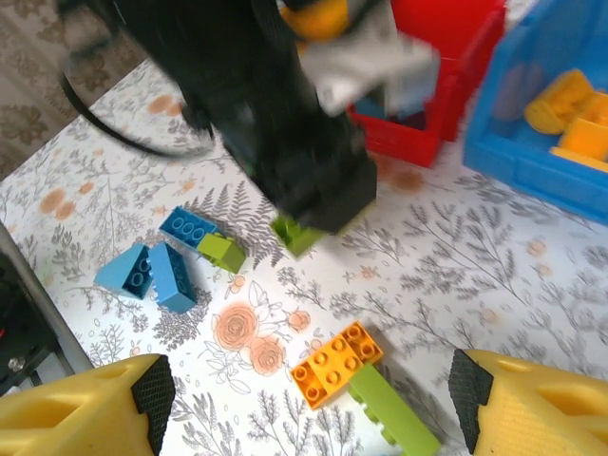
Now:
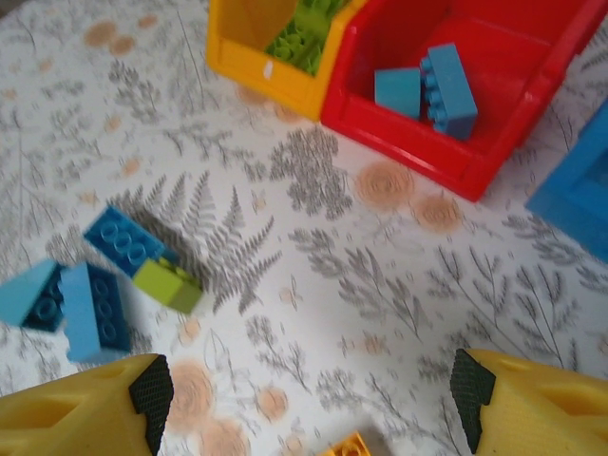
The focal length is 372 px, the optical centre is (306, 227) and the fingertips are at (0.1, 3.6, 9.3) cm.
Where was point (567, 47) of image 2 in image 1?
[467, 56]
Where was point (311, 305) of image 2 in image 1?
[322, 254]
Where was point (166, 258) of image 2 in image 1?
[219, 232]
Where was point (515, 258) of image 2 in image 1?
[464, 203]
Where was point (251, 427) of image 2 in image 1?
[285, 338]
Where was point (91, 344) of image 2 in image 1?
[172, 290]
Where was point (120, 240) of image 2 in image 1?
[186, 228]
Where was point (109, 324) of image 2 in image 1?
[182, 283]
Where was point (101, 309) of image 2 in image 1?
[176, 273]
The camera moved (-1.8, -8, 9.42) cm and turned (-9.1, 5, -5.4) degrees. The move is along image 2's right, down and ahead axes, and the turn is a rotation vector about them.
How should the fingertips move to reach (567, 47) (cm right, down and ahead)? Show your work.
Same point in image 1: (467, 56)
Lens distortion: small
Without the rotation = (467, 56) rotated by (9.1, -5, 5.4) degrees = (461, 2)
Shift in x = 461 - 567 = -106 px
Pixels from centre = 461 - 306 = 155 px
Depth = (focal length * move right - pixels from centre * move ahead) / shift = (372 * (-1.8) - 155 * 9.42) / (-106) = (-669.6 - 1460.1) / (-106) = -2129.7 / (-106) = 20.1 cm
Right of the camera ≈ 14.3 cm
Down from the camera ≈ -9.9 cm
Offset = (right, down, depth) - fingertips = (14.3, -9.9, 20.1) - (0.1, 3.6, 9.3) = (14.2, -13.5, 10.8) cm
Is that point where the fingertips would close? no
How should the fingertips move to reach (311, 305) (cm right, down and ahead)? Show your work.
Same point in image 1: (322, 254)
Lens distortion: small
Without the rotation = (322, 254) rotated by (9.1, -5, 5.4) degrees = (290, 195)
Shift in y = 195 - 305 = -110 px
Pixels from centre = 195 - 227 = -32 px
Depth = (focal length * move down - pixels from centre * move ahead) / shift = (372 * (-8) - (-32) * 9.42) / (-110) = (-2976 - (-301.44)) / (-110) = -2674.56 / (-110) = 24.3 cm
Right of the camera = (x - centre x) * depth / focal length = (311 - 306) * 24.3 / 372 = 0.3 cm
Down from the camera = (y - centre y) * depth / focal length = (305 - 227) * 24.3 / 372 = 5.1 cm
Offset = (right, down, depth) - fingertips = (0.3, 5.1, 24.3) - (0.1, 3.6, 9.3) = (0.2, 1.5, 15.0) cm
Is that point where the fingertips would close? no
